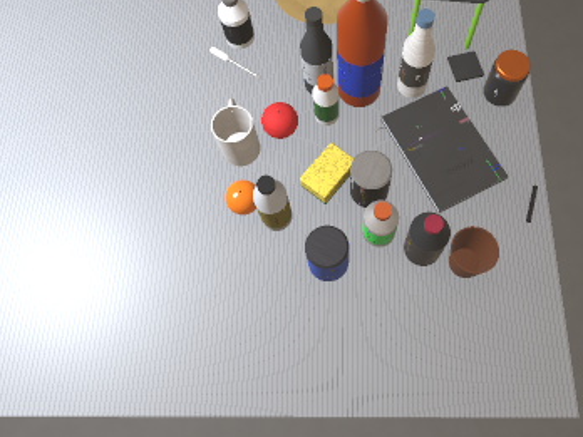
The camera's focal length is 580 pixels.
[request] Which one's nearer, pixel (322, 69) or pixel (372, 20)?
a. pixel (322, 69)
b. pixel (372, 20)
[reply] b. pixel (372, 20)
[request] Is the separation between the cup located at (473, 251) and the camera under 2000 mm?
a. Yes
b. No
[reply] a. Yes
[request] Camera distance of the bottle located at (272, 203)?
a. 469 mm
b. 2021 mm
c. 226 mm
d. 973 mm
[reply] d. 973 mm
